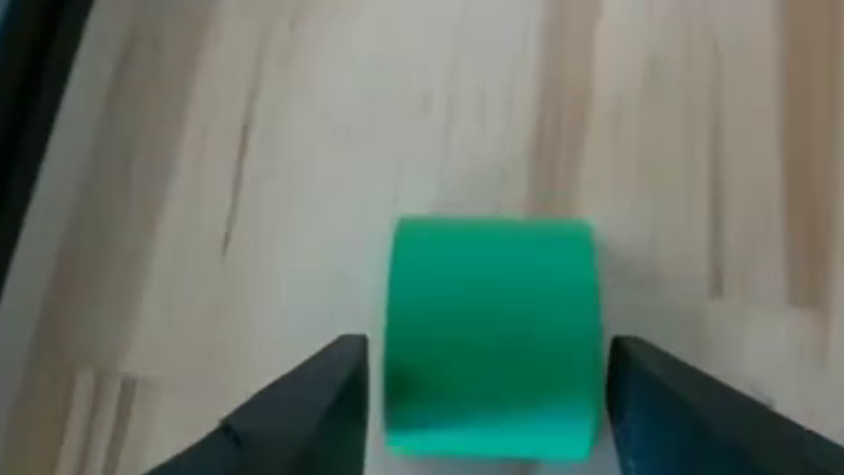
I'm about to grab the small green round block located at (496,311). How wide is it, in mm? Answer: The small green round block located at (496,311): about 31 mm.
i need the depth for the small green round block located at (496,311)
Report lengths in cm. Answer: 10.4 cm.
